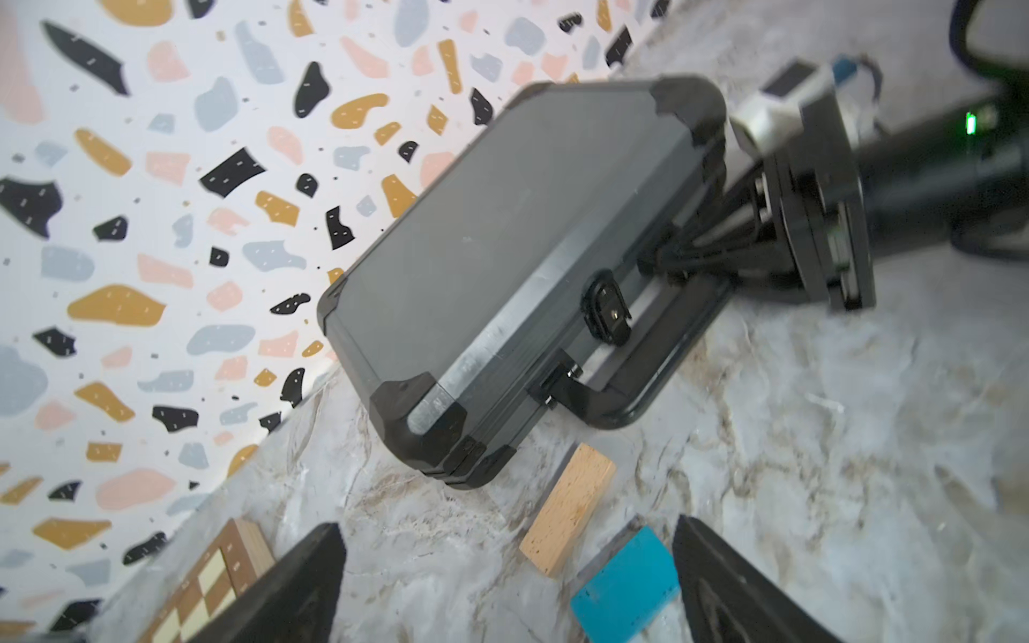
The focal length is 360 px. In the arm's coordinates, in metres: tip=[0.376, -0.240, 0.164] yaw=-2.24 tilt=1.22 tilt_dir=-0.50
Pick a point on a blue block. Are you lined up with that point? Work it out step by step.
Blue block: at (619, 601)
Going straight down, the gripper lands at: (620, 602)
Gap right in the image ≈ 0.000 m
Gap up in the image ≈ 0.000 m
Image right, in the arm's axes = (cos(yaw), sin(yaw)) = (cos(-2.24), sin(-2.24)) = (-0.620, -0.784)
Image up, in the arm's axes = (-sin(yaw), cos(yaw)) = (0.784, -0.620)
Move = gap right * image right + gap up * image up = 0.000 * (-0.620, -0.784) + 0.000 * (0.784, -0.620) = (0.000, 0.000) m
New position = tip + move = (0.376, -0.240) + (0.000, 0.000) = (0.376, -0.240) m
Length of the move = sqrt(0.000^2 + 0.000^2) = 0.000 m
Lined up (within 0.02 m)? 0.000 < 0.02, so yes
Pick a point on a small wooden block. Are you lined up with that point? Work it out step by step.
Small wooden block: at (584, 480)
Going straight down, the gripper lands at: (620, 602)
Gap right in the image ≈ -0.009 m
Gap up in the image ≈ 0.060 m
Image right, in the arm's axes = (cos(yaw), sin(yaw)) = (cos(-2.24), sin(-2.24)) = (-0.620, -0.784)
Image up, in the arm's axes = (-sin(yaw), cos(yaw)) = (0.784, -0.620)
Move = gap right * image right + gap up * image up = -0.009 * (-0.620, -0.784) + 0.060 * (0.784, -0.620) = (0.053, -0.030) m
New position = tip + move = (0.376, -0.240) + (0.053, -0.030) = (0.429, -0.270) m
Length of the move = sqrt(0.053^2 + (-0.030)^2) = 0.061 m
Lined up (within 0.02 m)? 0.061 >= 0.02, so no
